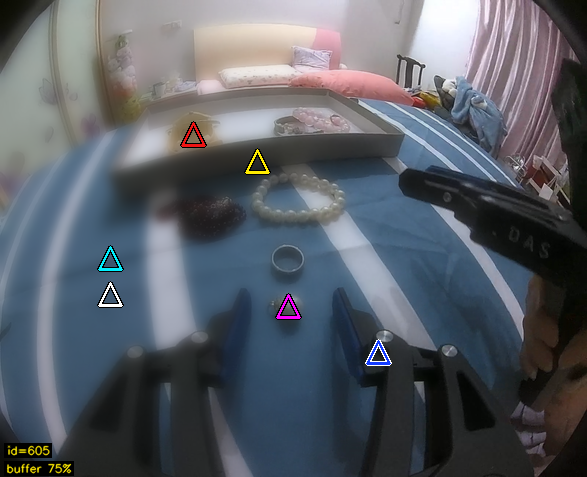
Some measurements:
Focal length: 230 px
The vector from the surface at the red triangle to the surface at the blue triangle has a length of 27.7 cm.
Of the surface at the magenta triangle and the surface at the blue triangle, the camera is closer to the surface at the blue triangle.
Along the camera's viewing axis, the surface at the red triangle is 23.1 cm out.
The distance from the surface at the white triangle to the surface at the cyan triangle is 3.2 cm.
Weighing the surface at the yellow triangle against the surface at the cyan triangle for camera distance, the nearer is the surface at the cyan triangle.
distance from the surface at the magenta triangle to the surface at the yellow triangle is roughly 14.0 cm
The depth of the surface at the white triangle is 11.5 cm.
